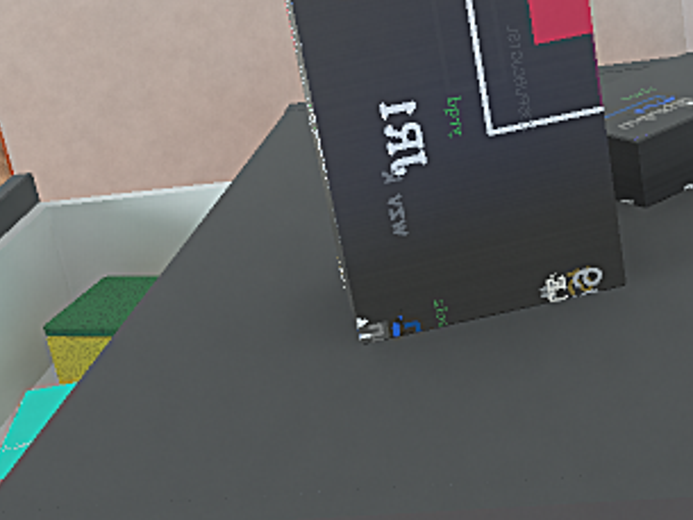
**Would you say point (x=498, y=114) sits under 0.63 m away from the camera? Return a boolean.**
True

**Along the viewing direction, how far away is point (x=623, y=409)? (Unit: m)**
Roughly 0.41 m

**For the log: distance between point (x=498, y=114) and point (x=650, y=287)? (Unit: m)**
Roughly 0.08 m

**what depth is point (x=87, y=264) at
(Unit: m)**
Roughly 0.82 m

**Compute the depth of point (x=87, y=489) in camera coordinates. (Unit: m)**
Roughly 0.43 m

